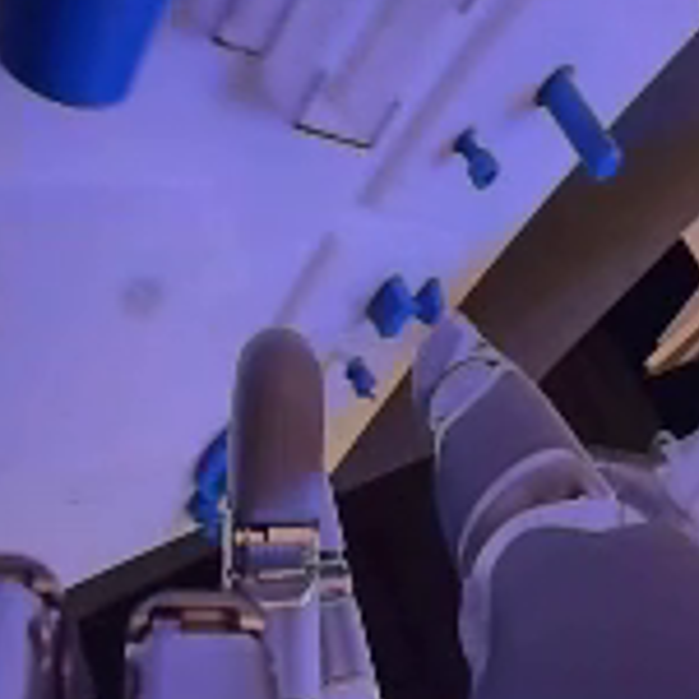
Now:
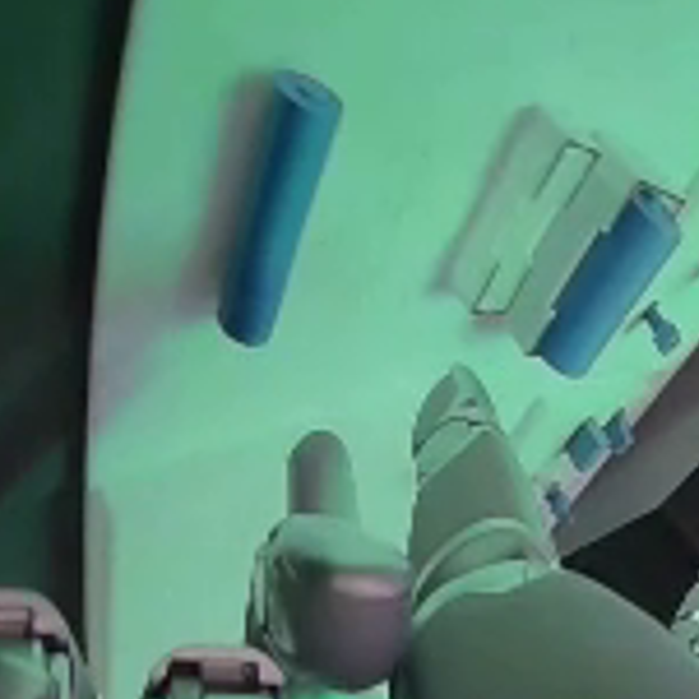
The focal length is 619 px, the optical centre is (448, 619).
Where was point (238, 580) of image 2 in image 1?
out of view
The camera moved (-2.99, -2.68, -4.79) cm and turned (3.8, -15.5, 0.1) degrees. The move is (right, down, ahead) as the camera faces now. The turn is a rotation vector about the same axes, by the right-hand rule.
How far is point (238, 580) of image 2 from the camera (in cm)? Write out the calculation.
Same point in image 1: out of view, so can't triangulate
Depth ≈ 24.7 cm
